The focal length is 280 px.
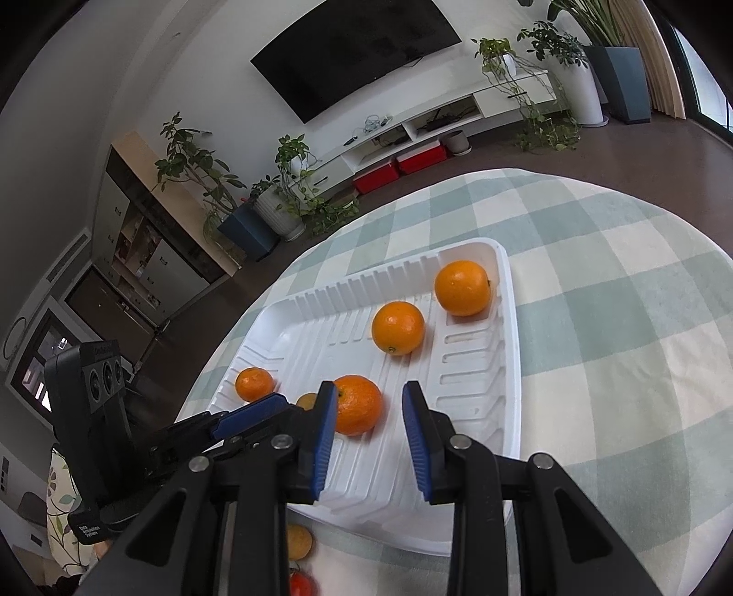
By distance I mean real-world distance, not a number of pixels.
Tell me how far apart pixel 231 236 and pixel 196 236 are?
1.792 feet

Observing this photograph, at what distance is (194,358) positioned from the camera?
1852 mm

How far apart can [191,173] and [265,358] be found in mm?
2439

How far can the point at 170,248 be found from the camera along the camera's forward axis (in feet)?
8.200

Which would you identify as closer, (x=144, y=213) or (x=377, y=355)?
(x=377, y=355)

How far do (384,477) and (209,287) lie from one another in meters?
3.336

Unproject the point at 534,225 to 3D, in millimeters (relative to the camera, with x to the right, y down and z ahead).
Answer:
(128, -72, 180)

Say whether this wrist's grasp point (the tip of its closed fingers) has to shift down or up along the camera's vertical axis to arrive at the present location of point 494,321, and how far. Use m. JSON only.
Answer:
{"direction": "up", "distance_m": 0.035}

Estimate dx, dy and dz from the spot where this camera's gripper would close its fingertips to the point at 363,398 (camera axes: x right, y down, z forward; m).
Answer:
(-0.003, 0.004, 0.013)

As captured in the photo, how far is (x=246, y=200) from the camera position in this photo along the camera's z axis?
1.870 meters

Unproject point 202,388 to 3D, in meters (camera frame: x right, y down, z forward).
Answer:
(-0.219, 0.092, 0.320)

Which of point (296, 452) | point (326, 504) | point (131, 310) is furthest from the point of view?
point (131, 310)

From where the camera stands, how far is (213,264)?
8.492ft

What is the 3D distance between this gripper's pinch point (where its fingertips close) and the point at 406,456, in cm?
3.8

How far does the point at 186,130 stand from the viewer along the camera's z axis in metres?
1.524

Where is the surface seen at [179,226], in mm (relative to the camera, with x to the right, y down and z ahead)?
(-1872, -920, 2241)

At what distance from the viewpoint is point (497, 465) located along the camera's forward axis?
0.229ft

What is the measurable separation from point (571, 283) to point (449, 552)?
15.1 cm

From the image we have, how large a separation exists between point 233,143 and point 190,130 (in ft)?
1.514

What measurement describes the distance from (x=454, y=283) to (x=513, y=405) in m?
0.080

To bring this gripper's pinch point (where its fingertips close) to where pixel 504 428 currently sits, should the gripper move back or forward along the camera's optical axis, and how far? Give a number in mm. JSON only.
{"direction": "back", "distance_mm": 40}

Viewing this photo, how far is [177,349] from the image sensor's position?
7.785 feet

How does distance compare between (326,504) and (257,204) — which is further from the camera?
(257,204)

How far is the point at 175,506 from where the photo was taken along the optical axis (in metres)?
0.054

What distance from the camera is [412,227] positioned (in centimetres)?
27.6

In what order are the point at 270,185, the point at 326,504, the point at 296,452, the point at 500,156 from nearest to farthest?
the point at 296,452 → the point at 326,504 → the point at 500,156 → the point at 270,185

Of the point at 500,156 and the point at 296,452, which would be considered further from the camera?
the point at 500,156
